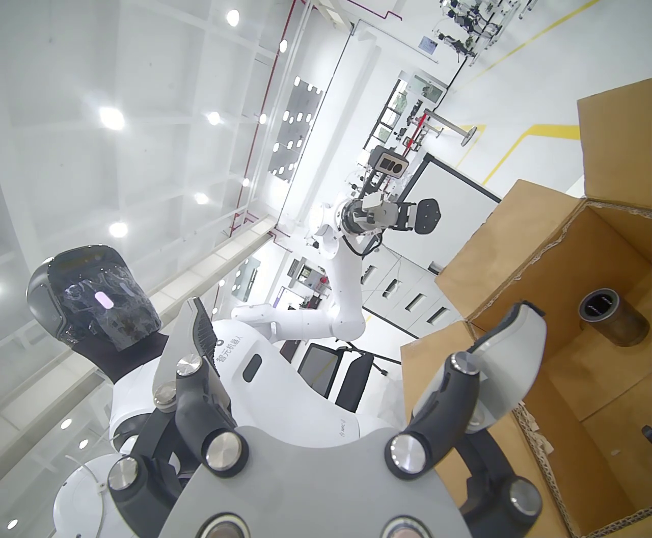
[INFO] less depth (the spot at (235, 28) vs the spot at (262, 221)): The spot at (235, 28).
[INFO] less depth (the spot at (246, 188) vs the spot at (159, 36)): The spot at (159, 36).
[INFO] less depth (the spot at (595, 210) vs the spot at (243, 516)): The spot at (243, 516).
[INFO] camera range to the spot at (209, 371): 8 cm.
